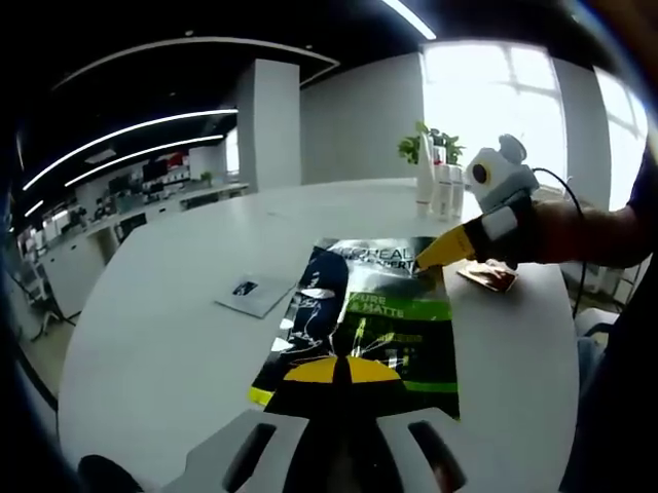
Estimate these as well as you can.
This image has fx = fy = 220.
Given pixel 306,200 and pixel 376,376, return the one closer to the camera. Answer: pixel 376,376
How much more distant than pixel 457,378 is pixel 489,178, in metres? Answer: 0.079
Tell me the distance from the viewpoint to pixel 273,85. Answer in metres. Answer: 2.128
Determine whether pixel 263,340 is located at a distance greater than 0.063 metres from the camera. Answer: Yep
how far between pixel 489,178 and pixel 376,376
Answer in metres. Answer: 0.218
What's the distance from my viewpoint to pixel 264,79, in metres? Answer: 2.007
